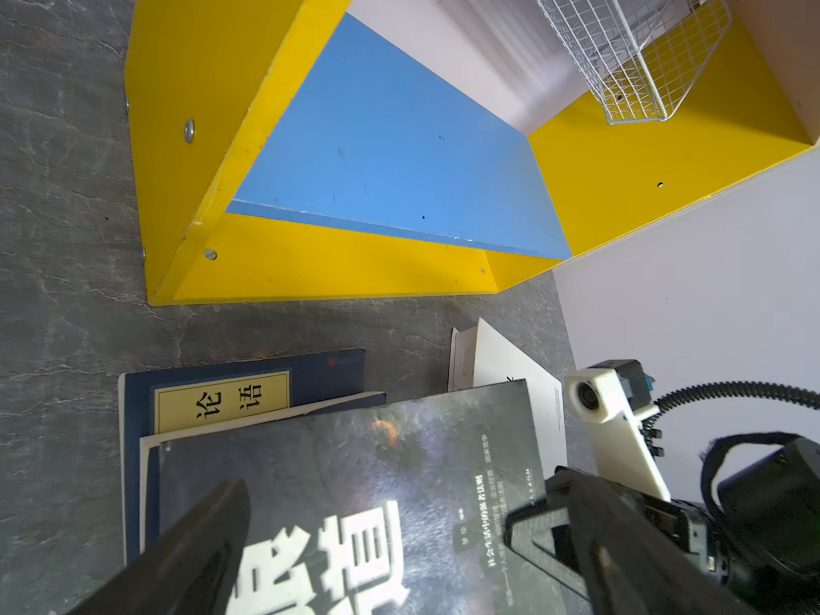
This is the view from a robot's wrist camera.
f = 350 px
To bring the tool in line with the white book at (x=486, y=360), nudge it right.
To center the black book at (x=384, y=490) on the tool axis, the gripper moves 0.008 m to the left and 0.078 m down.
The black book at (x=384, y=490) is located 0.099 m from the end effector's fingertips.
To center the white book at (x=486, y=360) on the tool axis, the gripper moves 0.116 m to the right and 0.179 m down.
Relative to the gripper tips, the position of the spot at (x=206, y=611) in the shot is lower.
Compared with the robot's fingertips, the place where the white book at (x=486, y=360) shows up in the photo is higher.
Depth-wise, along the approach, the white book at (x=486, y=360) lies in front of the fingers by 0.313 m.
